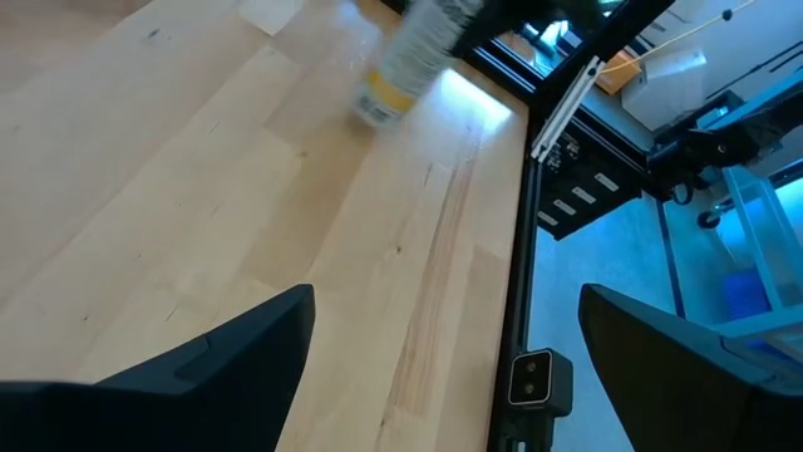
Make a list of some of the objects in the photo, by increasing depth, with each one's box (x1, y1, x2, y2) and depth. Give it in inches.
- small black camera: [508, 349, 573, 417]; 12.5 in
- white plastic container: [354, 0, 484, 127]; 13.8 in
- cardboard box: [596, 50, 641, 95]; 117.1 in

